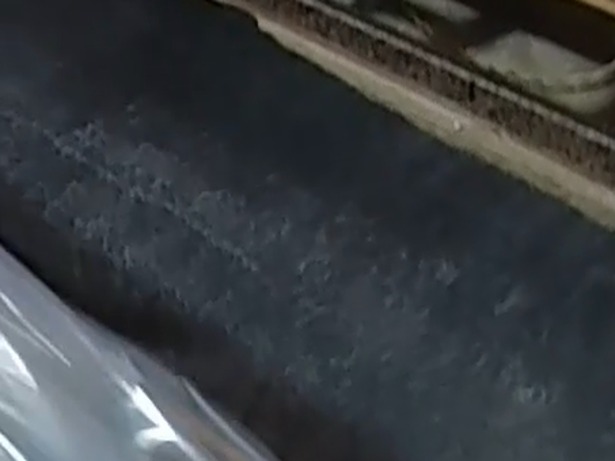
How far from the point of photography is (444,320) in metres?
0.433

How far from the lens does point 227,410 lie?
0.425 meters

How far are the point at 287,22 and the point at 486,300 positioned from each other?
272 millimetres

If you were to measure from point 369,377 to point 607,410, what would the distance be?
10.4cm

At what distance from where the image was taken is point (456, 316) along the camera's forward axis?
435mm

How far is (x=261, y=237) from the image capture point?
0.471 metres

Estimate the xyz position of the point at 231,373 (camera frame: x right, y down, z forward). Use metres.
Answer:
(-0.034, 0.064, 0.421)

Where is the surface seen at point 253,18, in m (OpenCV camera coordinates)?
(-0.035, -0.138, 0.612)

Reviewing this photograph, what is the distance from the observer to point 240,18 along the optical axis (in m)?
0.624

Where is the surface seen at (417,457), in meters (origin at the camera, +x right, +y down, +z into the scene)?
(0.045, 0.092, 0.374)

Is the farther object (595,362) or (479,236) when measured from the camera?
(479,236)

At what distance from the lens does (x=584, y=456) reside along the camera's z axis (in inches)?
14.74

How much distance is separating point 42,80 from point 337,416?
0.298 m

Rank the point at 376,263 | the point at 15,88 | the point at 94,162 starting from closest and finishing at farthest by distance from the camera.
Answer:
the point at 376,263 → the point at 94,162 → the point at 15,88

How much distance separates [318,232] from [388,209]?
0.041m

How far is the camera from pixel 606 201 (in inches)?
19.91

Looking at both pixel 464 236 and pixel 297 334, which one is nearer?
pixel 297 334

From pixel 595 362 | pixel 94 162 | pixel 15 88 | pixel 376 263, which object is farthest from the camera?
pixel 15 88

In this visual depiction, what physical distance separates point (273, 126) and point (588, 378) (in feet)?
0.758

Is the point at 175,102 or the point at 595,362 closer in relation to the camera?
the point at 595,362

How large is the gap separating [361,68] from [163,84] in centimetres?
12.1

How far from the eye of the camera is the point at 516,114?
21.03 inches

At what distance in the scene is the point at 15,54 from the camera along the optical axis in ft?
1.950
